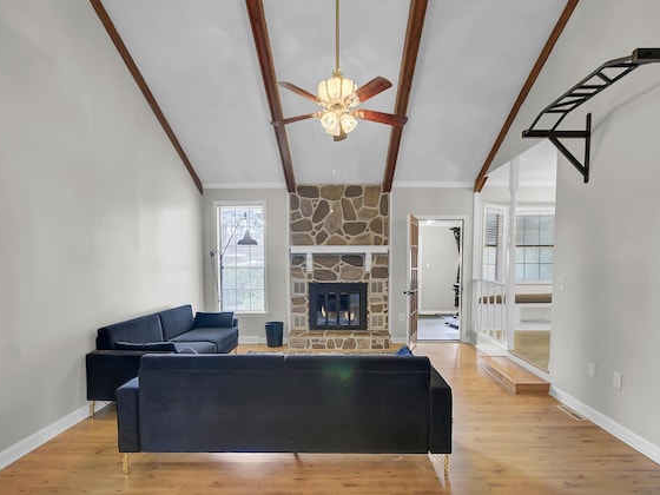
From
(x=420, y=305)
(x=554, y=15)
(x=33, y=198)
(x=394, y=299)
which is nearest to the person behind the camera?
(x=33, y=198)

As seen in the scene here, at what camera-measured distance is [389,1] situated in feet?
11.5

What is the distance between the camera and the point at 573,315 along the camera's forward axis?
339cm

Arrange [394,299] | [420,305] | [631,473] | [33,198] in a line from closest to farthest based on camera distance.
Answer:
[631,473]
[33,198]
[394,299]
[420,305]

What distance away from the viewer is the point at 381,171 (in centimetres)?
563

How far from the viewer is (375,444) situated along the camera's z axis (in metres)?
2.43

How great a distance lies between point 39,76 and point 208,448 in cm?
334

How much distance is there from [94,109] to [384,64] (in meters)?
3.23

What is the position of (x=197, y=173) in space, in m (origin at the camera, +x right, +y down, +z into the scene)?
(-2.22, -1.24, 5.79)

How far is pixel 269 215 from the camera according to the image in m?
6.02

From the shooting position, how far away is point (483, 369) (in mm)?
4504

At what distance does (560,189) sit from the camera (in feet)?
11.9

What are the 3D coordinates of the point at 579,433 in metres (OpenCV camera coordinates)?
(2.20, 1.63, 2.92)

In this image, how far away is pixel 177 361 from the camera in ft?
8.13

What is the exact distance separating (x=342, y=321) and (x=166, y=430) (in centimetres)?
378

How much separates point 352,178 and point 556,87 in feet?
10.1

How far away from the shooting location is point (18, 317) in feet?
8.97

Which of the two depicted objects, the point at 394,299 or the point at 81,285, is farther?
the point at 394,299

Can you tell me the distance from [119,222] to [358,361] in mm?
3214

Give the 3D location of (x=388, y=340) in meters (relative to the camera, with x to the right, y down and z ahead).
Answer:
(0.97, 1.51, 5.53)

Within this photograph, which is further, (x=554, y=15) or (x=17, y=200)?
(x=554, y=15)

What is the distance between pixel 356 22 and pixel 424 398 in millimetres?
3780

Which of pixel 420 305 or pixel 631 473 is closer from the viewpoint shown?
pixel 631 473
